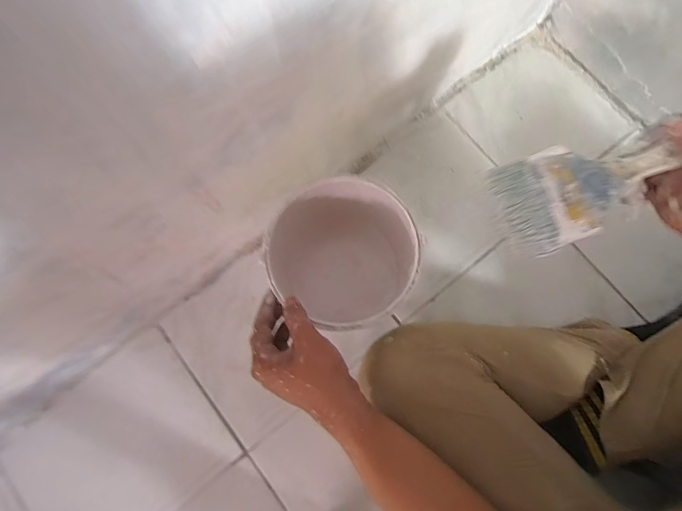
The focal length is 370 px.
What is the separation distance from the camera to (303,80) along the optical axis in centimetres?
37.9

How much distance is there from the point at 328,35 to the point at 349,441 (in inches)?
15.01

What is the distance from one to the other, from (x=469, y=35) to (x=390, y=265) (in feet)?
1.187

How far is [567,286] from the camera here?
0.615m

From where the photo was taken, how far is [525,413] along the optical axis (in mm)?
427

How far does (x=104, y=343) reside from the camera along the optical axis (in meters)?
0.575

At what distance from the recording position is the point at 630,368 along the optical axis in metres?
0.483

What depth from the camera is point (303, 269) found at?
1.934 ft

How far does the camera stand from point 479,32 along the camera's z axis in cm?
57.3

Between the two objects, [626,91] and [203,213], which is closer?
[203,213]

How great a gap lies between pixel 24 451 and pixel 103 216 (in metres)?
0.496

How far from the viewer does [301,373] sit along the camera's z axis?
0.356 meters

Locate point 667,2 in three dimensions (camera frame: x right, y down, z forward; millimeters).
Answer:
(460, -357, 526)

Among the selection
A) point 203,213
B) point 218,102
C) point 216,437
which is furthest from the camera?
point 216,437

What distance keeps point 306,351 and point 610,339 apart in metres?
0.439

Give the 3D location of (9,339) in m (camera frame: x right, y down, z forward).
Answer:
(-0.383, 0.098, 0.432)

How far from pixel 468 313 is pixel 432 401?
0.835 ft

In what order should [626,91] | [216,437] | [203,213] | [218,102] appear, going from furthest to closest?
[626,91] → [216,437] → [203,213] → [218,102]

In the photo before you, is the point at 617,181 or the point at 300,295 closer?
the point at 617,181

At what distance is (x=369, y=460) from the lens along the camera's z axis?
354 millimetres

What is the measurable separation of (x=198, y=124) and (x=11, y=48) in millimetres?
145

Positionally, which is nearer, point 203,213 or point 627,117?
point 203,213

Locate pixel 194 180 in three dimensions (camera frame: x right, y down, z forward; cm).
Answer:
(-15.8, -8.1, 40.5)
